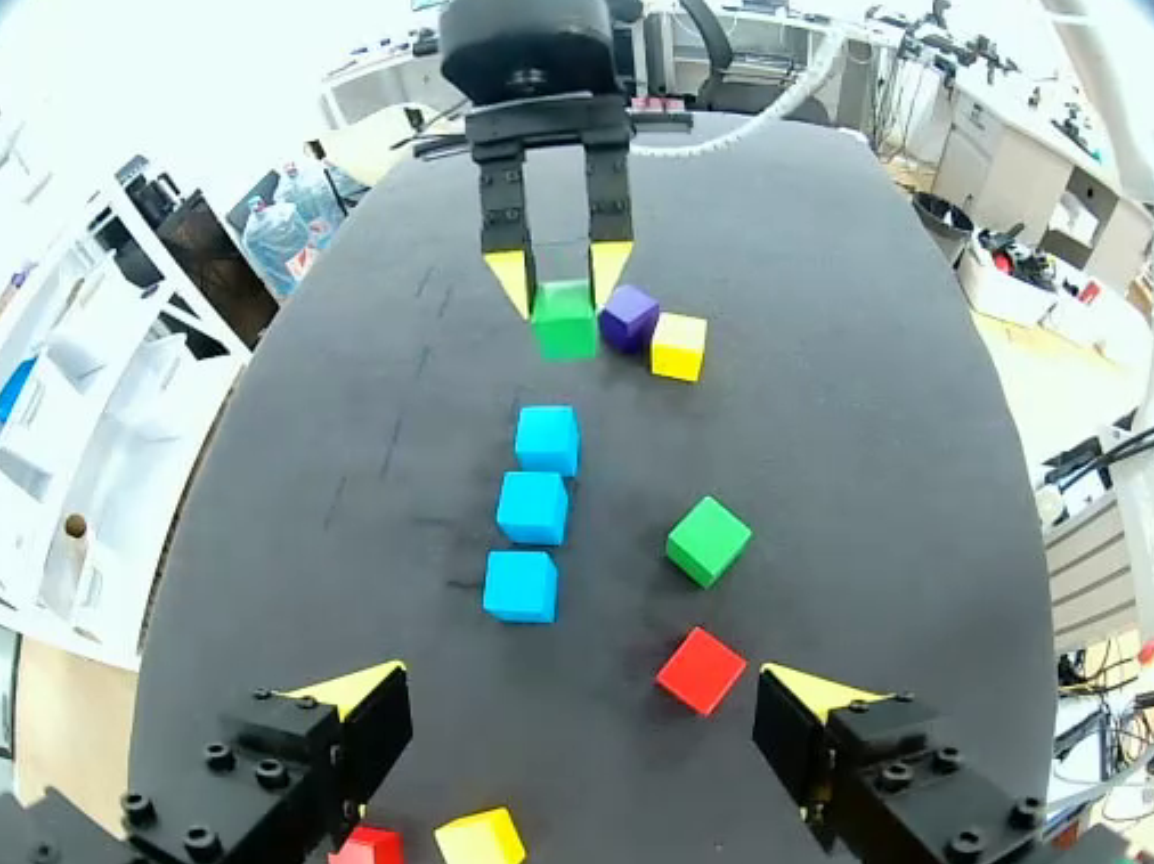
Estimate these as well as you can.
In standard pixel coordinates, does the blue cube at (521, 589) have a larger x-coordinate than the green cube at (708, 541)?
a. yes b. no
b.
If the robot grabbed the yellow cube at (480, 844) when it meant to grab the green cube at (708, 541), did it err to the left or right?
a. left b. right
a.
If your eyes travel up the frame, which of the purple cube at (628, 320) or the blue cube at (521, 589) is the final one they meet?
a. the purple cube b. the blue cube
a.
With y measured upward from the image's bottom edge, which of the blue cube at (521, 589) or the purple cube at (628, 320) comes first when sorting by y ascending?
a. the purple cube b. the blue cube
b.
